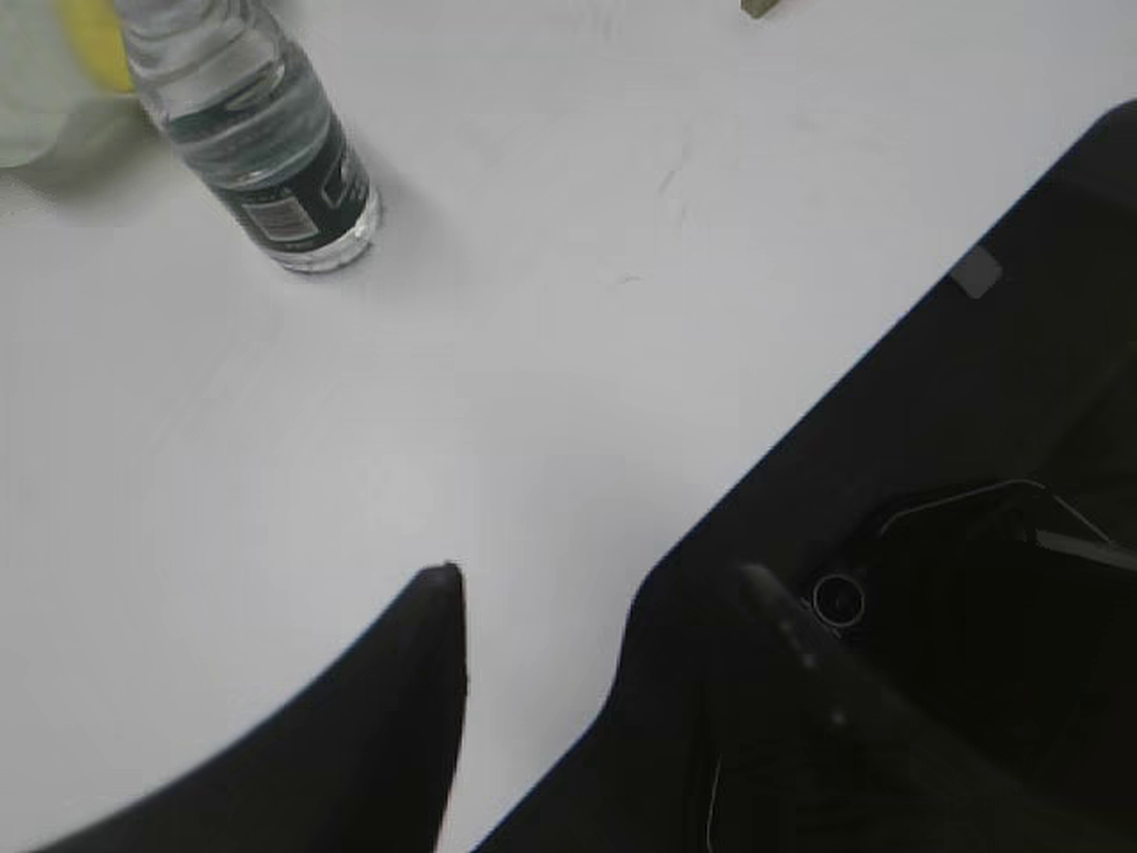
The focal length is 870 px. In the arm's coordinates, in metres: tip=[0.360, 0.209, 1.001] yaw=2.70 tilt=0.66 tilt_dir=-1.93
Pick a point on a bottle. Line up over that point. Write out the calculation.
Bottle: pixel (235, 93)
Spot straight below the gripper: (614, 654)
Gap right in the image: about -0.120 m
Gap up in the image: about 0.175 m
Image right, in the arm's axes = (cos(yaw), sin(yaw)) = (cos(2.70), sin(2.70)) = (-0.904, 0.427)
Image up, in the arm's axes = (-sin(yaw), cos(yaw)) = (-0.427, -0.904)
Move = gap right * image right + gap up * image up = -0.120 * (-0.904, 0.427) + 0.175 * (-0.427, -0.904) = (0.034, -0.209) m
Goal = tip + move = (0.360, 0.209) + (0.034, -0.209) = (0.394, 0.000) m
Distance to move = sqrt(0.034^2 + (-0.209)^2) = 0.212 m
Lined up to begin with (within 0.02 m)? 0.212 >= 0.02, so no
